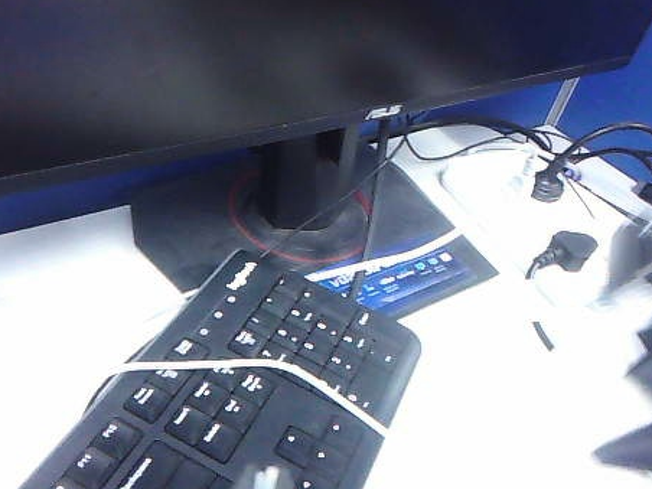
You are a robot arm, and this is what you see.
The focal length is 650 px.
Of the surface at column 113, row 397 and the surface at column 421, row 371, which is a longer way from the camera?
=> surface at column 421, row 371
Who's farther from the camera here, the surface at column 445, row 315 or the surface at column 385, row 6?
=> surface at column 445, row 315
Determine the distance from the surface at column 81, row 445 to the surface at column 421, row 371. Report lengths in m. Round it.
=> 0.22
Roughly how far is the surface at column 352, row 130 from the surface at column 113, row 397 in the actual scene in m? Round it.
=> 0.26
Report the depth value at the surface at column 482, row 279. Report lengths in m. Round it.
=> 0.54
Depth estimate for the surface at column 81, row 445, please. Report lengths in m. Round it.
=> 0.34
Compute the depth of the surface at column 352, row 130 in camera coordinates. Report lengths in m. Round it.
=> 0.50
